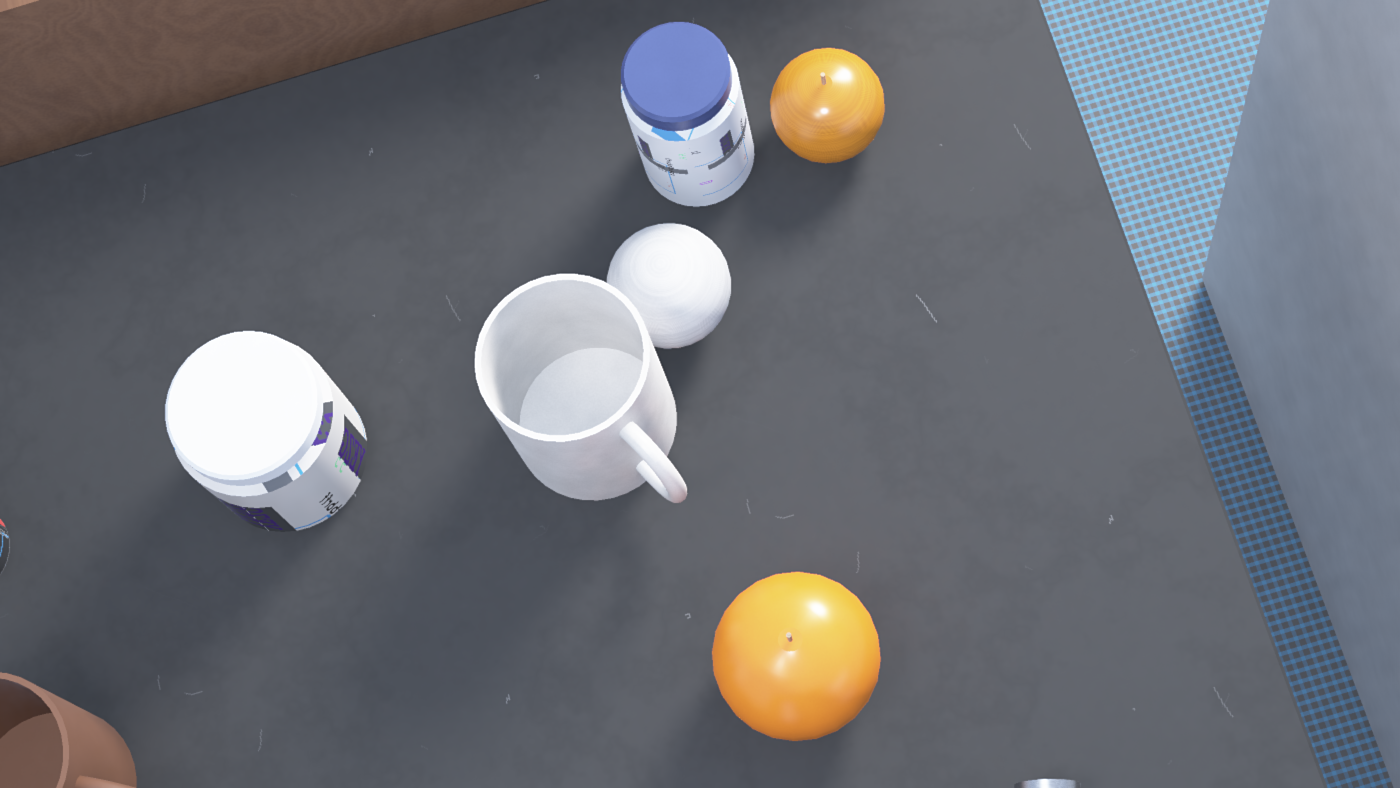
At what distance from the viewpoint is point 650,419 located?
3.956 ft

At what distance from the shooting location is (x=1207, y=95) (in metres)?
2.223

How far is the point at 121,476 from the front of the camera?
4.267 feet

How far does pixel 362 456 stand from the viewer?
1273mm

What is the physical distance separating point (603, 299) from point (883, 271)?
0.171 meters

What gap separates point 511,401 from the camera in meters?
1.257

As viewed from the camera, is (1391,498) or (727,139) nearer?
(727,139)

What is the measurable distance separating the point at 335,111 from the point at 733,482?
32.4cm

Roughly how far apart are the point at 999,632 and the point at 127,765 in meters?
0.460

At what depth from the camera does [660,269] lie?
4.036 ft

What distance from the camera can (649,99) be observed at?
121.0 cm

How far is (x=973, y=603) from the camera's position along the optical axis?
4.016 ft

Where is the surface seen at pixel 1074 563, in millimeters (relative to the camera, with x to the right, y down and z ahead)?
(194, 88, 1224)

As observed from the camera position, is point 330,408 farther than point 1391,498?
No

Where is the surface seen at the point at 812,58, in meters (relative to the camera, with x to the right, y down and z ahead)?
(0.061, -0.181, 1.273)

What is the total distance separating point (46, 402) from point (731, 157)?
40.8 cm

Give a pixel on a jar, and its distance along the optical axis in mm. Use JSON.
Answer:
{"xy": [266, 431], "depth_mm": 1194}

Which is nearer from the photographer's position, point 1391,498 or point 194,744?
point 194,744
